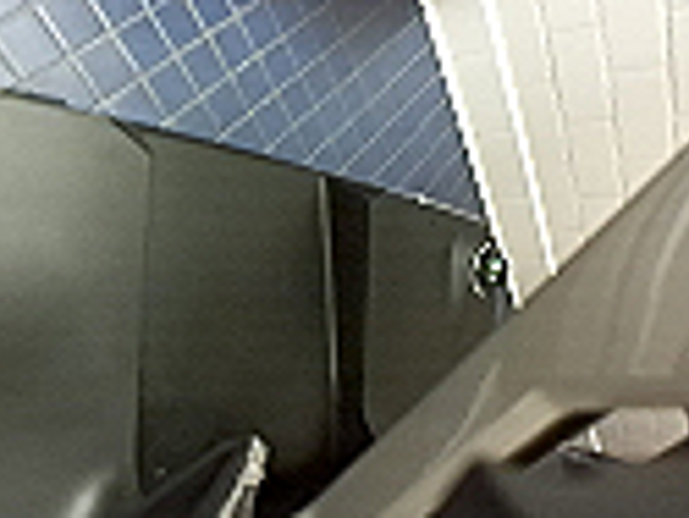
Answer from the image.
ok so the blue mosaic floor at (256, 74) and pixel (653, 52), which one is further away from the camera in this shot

pixel (653, 52)

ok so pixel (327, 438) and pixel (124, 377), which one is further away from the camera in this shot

pixel (327, 438)

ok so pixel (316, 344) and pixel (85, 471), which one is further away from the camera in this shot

pixel (316, 344)

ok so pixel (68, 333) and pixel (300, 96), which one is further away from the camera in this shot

pixel (300, 96)

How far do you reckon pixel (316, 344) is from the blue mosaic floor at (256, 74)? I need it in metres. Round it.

0.41 metres

